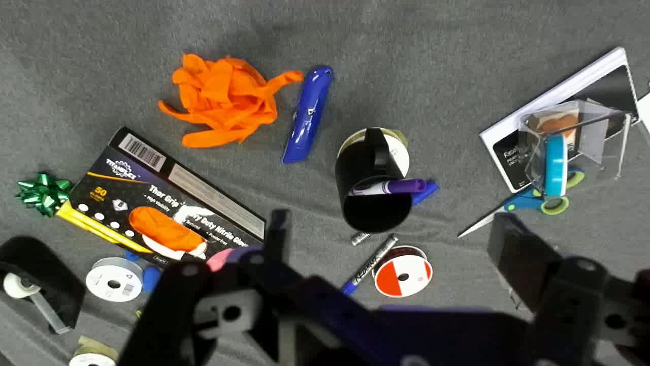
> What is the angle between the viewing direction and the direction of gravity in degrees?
32
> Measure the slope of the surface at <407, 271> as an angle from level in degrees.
11
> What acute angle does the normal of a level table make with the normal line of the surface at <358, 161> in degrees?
87
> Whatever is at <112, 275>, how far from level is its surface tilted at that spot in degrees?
3
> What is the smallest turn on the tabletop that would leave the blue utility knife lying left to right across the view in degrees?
72
